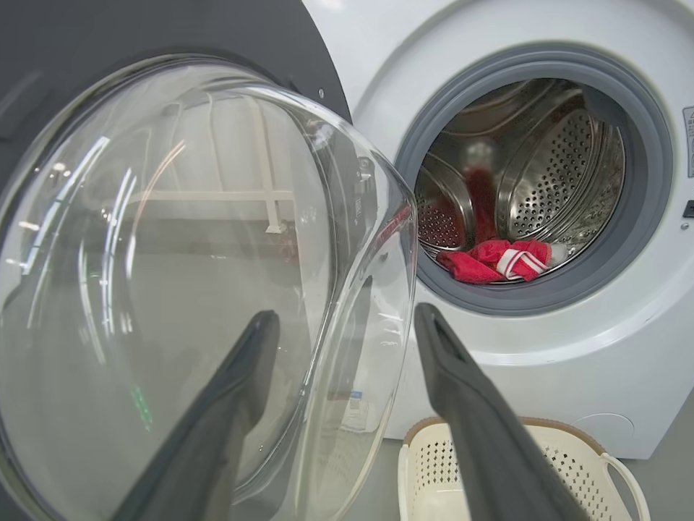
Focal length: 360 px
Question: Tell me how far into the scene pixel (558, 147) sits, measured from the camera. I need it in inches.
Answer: It's roughly 25.3 inches from the lens.

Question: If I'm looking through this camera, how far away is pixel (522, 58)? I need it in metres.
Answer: Somewhere near 0.337 metres.

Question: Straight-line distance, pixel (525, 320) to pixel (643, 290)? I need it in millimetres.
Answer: I get 146 millimetres.

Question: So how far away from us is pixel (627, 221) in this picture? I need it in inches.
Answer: Somewhere near 16.0 inches.

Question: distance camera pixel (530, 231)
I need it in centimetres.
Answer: Estimated at 73.3 centimetres.

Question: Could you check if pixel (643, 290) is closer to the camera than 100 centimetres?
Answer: Yep

